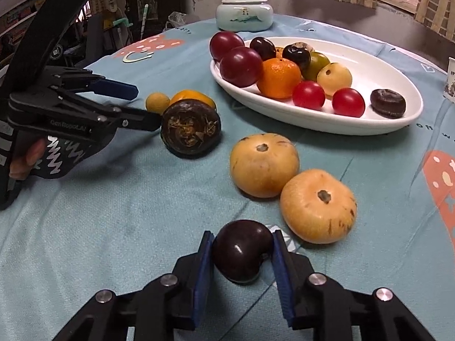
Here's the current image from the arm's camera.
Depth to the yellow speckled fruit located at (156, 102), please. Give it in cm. It's roughly 20.3cm from the lens.
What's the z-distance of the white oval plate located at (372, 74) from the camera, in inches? The camera is 10.2in from the white oval plate located at (372, 74).
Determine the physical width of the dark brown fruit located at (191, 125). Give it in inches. Around 1.8in across.
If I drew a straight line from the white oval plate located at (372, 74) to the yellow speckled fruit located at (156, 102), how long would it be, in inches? I get 11.3in.
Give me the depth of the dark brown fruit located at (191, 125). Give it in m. Somewhere near 0.158m.
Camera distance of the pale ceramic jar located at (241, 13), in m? Somewhere near 0.388m.
